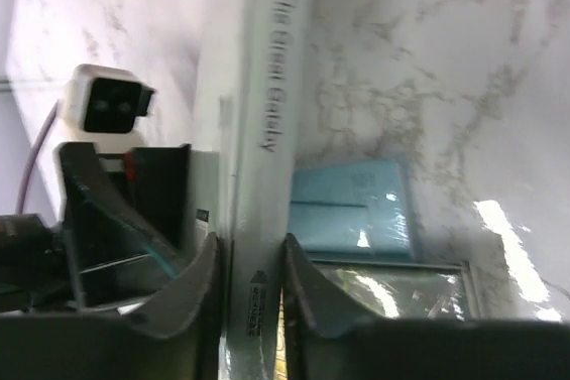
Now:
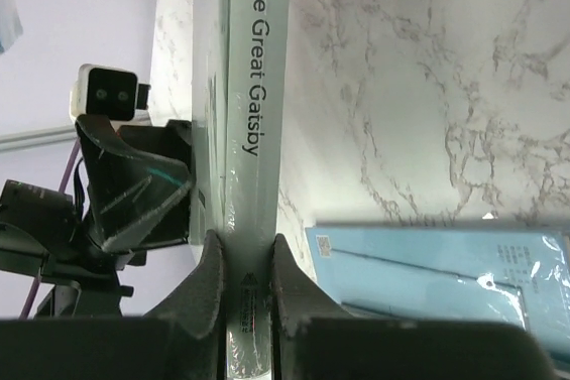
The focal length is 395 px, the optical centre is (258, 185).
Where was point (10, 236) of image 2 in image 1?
moved
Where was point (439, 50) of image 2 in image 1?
[314, 17]
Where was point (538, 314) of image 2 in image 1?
[377, 226]
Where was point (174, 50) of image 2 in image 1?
[45, 3]
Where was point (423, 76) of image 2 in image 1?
hidden
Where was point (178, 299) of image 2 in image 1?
on the gripper
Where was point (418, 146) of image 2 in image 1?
hidden
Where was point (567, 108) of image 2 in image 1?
[401, 66]
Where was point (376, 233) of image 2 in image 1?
hidden
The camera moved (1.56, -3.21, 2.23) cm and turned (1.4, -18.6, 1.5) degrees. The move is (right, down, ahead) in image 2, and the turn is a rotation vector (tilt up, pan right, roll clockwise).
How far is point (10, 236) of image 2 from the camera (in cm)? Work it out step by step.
Match in image 1: it moved, so can't triangulate
Depth by eye: about 30.5 cm
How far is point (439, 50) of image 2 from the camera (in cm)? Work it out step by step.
Match in image 1: (314, 17)
Lens distortion: small
Without the rotation = (314, 17) rotated by (-1.4, 18.6, -1.5) degrees = (450, 8)
Parallax in y = 8 - 50 = -42 px
Pixels from centre = 8 - 185 = -177 px
Depth = (focal length * move down - pixels from centre * move ahead) / parallax = (395 * (-3.21) - (-177) * 2.23) / (-42) = (-1267.95 - (-394.71)) / (-42) = -873.24 / (-42) = 20.8 cm
